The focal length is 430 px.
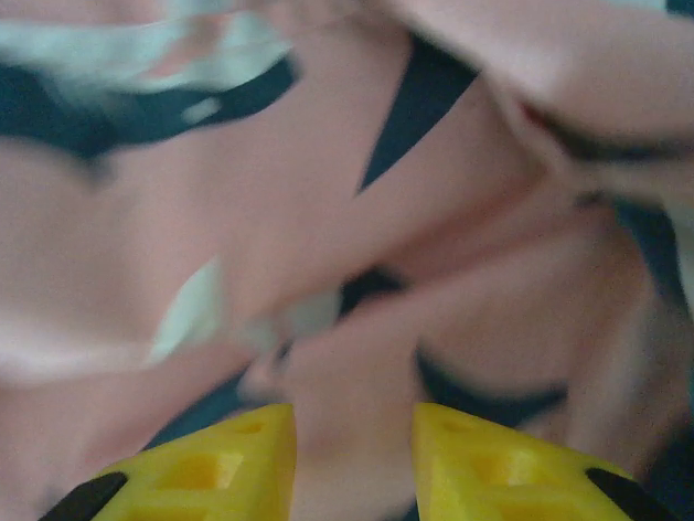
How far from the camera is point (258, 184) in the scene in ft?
0.390

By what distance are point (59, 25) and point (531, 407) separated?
0.551 ft

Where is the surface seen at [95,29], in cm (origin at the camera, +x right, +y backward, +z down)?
(-7.0, -11.9, -6.4)

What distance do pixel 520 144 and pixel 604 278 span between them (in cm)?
3.8

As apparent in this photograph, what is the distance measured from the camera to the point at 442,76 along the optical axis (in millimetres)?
100

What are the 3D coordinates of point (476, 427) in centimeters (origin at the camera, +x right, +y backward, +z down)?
(2.3, -7.6, 3.0)

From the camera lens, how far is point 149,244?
132 millimetres

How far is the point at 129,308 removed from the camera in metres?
0.139

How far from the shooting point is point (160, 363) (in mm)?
143

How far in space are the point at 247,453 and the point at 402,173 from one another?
7.2cm

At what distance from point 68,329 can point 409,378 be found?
11.6 centimetres

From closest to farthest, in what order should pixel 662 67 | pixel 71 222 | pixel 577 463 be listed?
pixel 577 463, pixel 662 67, pixel 71 222

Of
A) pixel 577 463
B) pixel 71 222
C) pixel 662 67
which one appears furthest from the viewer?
pixel 71 222

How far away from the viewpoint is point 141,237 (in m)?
0.133

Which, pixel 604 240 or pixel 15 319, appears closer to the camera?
pixel 604 240

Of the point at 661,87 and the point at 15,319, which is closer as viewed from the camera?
the point at 661,87

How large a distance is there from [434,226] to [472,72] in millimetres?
37

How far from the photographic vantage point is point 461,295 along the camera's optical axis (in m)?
0.111

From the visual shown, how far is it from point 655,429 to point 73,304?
0.175 meters

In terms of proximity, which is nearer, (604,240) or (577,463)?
(577,463)

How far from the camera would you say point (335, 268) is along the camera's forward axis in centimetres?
11.9

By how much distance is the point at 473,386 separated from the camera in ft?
0.384

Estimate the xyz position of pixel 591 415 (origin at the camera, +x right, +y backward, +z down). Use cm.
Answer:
(6.3, -11.1, 4.0)
